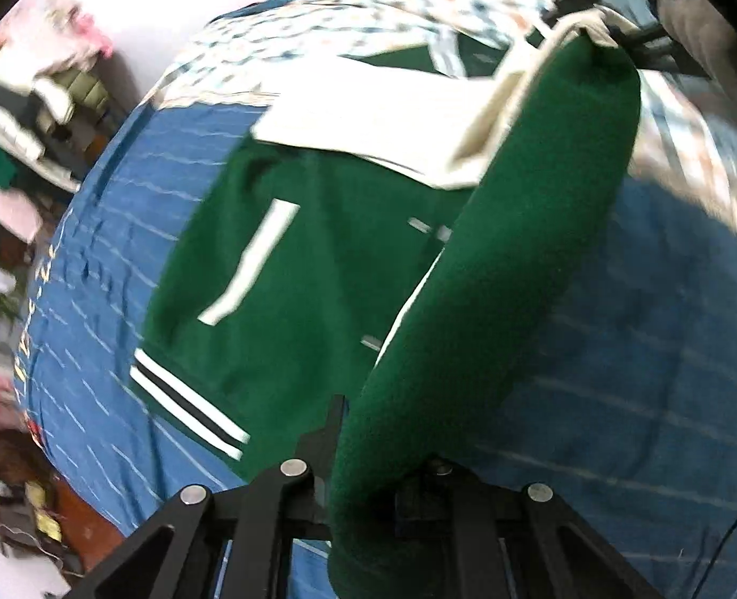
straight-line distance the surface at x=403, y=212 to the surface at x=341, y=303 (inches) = 4.2
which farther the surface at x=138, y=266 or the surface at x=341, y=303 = surface at x=138, y=266
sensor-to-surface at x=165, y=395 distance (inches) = 11.0
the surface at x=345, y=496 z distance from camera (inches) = 2.5
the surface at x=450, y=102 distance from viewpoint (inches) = 13.7
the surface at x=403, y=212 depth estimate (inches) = 11.9
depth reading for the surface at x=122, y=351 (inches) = 12.5
